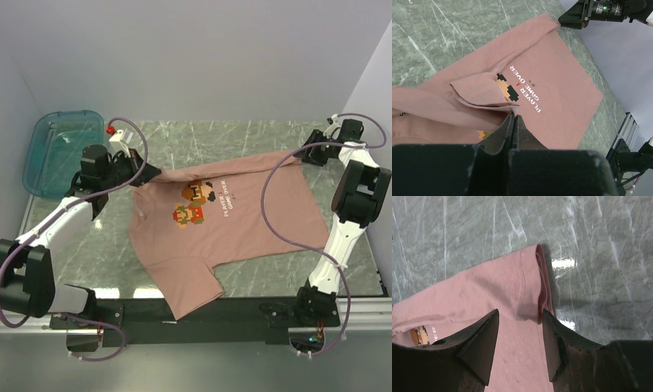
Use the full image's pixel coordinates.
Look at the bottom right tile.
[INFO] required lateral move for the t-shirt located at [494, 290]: Left.
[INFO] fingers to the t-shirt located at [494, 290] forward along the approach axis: 0.045 meters.
